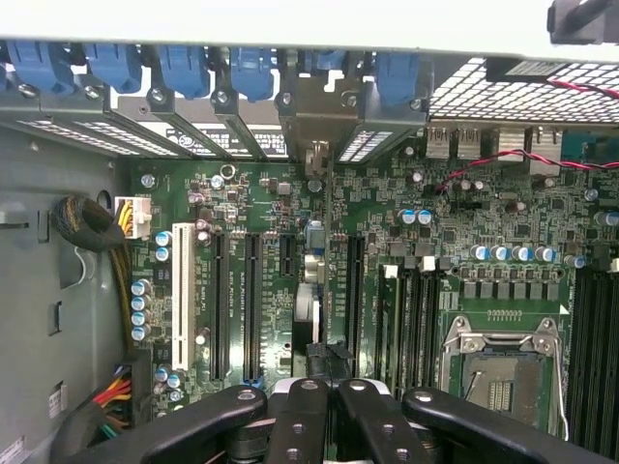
Input: Is point [287, 272] more distant from the camera than 50cm? (Y/N)
Output: N.
Input: how far between point [176, 189] and point [382, 375]
In centimeters, please. Leave out the unit.
Output: 17.0
Input: What's the range from the camera to point [314, 181], in centimeters? Leave out the unit.
Output: 22.9
Input: how far away is point [314, 181] from point [291, 304]
In centimeters, please. Leave out the unit.
Output: 7.6
Input: Give the 3D distance separating point [553, 305] and point [461, 179]. In centimeters, please. Leave out the unit.
Output: 10.0
